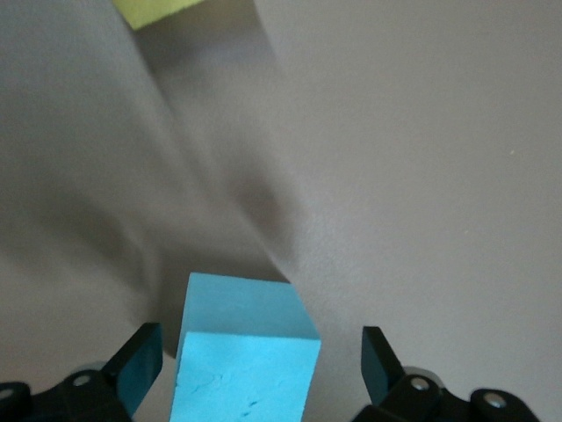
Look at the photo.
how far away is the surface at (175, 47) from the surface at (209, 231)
9.5cm
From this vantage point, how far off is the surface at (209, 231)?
19.0cm
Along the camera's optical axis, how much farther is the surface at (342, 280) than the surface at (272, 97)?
3.5cm
